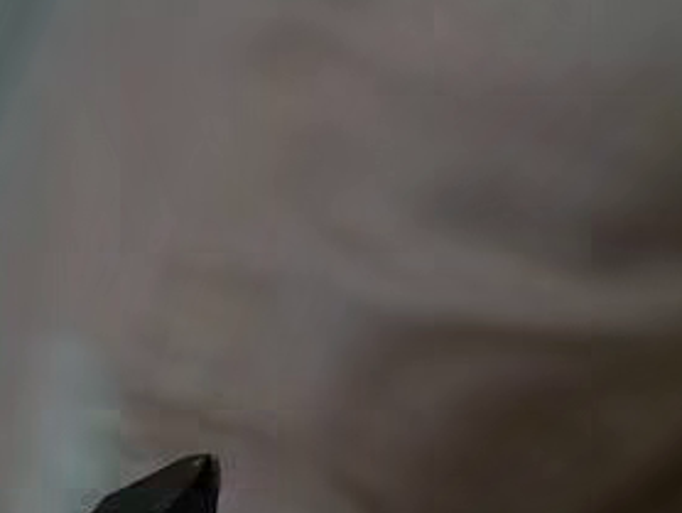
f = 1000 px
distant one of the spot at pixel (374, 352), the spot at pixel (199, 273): spot at pixel (199, 273)
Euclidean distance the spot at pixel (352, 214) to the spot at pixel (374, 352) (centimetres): 1.5
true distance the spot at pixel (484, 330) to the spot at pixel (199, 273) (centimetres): 4.6
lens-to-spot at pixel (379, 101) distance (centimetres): 10.0
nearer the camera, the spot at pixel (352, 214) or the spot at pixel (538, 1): spot at pixel (538, 1)
